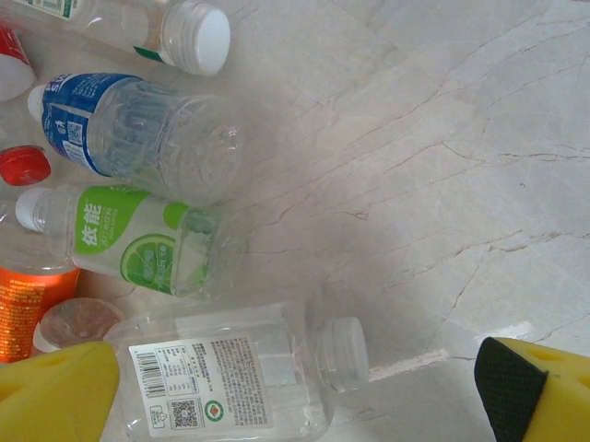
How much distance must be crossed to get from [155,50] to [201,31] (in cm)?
3.4

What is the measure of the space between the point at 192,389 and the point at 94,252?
103 mm

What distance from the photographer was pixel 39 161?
260 millimetres

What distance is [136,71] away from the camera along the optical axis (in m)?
0.266

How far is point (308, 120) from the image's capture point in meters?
0.237

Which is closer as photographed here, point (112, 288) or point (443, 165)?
point (443, 165)

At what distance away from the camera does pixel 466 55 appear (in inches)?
8.27

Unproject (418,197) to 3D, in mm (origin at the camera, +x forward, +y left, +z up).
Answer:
(224, -79, 15)

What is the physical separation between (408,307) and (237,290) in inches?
4.63

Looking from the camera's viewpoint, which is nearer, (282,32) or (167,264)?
(167,264)

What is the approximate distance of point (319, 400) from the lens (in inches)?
8.07

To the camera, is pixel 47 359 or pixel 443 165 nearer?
pixel 47 359

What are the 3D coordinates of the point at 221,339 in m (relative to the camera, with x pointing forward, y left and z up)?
(0.209, 0.040, -0.068)

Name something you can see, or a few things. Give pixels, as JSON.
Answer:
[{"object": "clear white-labelled bottle", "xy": [221, 387]}]

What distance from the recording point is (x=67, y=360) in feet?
0.256

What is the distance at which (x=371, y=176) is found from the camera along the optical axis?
23.0 centimetres

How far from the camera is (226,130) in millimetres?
208

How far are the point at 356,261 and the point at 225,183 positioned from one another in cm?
9.8
